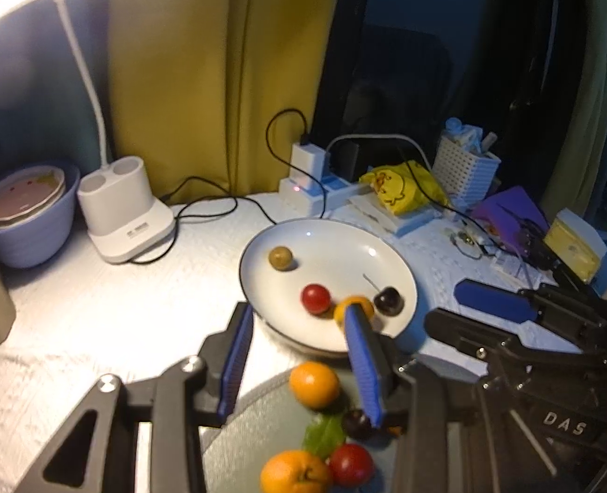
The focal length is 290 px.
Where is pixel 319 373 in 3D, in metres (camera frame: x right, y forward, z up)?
(0.011, 0.185, -0.088)

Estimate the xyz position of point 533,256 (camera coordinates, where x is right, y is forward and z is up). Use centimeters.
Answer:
(37.7, 35.7, -1.9)

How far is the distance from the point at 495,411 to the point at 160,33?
0.36m

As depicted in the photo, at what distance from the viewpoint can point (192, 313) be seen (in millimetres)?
243

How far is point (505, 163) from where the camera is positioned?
0.83 meters

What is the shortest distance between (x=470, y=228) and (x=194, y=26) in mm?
467

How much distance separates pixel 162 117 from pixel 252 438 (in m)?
0.33

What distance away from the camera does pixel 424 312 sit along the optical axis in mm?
287

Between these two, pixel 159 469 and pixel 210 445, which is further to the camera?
pixel 210 445

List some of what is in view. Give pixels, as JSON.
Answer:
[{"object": "grey plate", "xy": [247, 489]}]

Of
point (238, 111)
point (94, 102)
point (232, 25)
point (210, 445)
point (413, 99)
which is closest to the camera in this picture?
point (210, 445)

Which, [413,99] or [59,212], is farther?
[413,99]

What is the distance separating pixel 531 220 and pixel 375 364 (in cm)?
54.2

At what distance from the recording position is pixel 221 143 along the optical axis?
340mm

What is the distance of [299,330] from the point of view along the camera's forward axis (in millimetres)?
243

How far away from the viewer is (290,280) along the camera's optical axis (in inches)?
11.39

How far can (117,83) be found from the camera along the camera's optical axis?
228 millimetres

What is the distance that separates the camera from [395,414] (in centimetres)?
6.4
